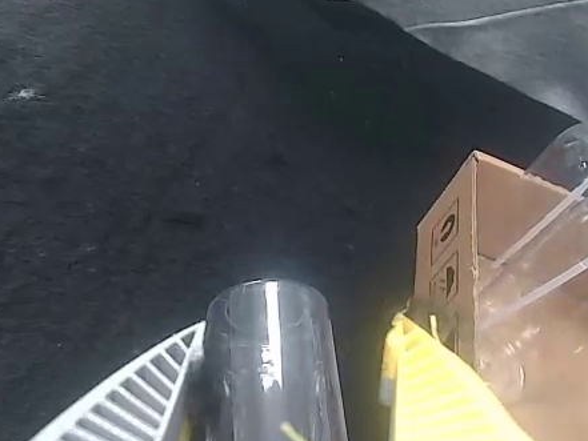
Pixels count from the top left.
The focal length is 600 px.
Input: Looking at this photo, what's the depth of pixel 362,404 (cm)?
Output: 23.4 centimetres
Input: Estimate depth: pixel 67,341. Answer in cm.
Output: 20.8 centimetres
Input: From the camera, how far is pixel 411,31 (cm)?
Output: 43.6 centimetres
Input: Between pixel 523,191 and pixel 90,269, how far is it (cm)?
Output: 19.1 centimetres
